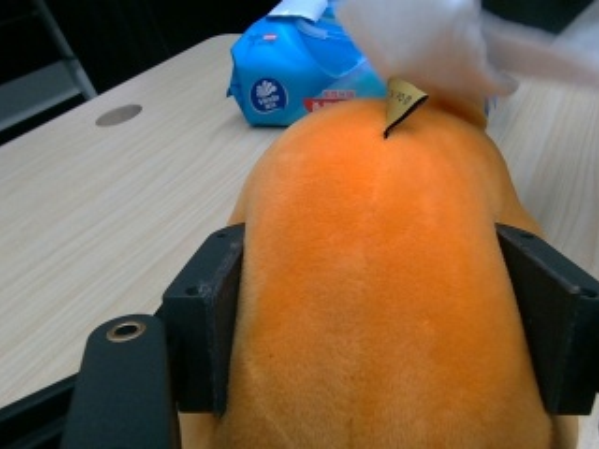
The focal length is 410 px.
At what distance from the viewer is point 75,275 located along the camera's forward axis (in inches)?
10.34

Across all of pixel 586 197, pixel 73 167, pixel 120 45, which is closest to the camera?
pixel 586 197

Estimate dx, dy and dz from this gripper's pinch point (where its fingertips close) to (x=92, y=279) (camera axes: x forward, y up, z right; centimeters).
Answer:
(14.5, -2.6, -14.4)

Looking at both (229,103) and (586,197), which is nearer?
(586,197)

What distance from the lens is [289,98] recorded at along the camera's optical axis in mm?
325

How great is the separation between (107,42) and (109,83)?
17.9 cm

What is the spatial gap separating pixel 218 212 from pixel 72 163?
0.19 metres

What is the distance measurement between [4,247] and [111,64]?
1.83 metres

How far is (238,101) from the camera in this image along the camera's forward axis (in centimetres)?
35.2

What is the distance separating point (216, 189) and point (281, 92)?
0.310 feet

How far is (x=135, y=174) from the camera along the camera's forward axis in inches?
13.61

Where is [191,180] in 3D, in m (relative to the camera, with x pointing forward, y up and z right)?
(0.321, 0.034, -0.082)

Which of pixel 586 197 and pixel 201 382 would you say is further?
pixel 586 197

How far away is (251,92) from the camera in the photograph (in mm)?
337

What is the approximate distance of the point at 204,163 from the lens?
337 millimetres

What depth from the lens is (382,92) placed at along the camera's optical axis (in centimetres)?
29.1

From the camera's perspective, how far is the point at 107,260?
0.878 feet

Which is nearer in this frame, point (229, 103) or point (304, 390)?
point (304, 390)

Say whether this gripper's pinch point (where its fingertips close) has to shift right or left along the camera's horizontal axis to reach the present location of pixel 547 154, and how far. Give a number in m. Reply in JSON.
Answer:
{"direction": "right", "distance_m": 0.146}

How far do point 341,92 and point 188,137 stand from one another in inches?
6.05

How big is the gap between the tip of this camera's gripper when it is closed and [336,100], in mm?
222

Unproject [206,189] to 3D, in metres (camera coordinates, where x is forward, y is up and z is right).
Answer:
(0.306, 0.026, -0.067)

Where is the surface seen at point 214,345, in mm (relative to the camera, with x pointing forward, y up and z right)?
(68, -20, -14)

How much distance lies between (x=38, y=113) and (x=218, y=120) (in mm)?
1818

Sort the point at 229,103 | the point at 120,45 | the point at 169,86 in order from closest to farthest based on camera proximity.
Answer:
the point at 229,103 → the point at 169,86 → the point at 120,45

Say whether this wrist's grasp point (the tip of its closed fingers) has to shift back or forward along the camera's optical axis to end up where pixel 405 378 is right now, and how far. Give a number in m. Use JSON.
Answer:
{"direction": "back", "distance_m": 0.055}

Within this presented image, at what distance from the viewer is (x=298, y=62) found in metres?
0.31
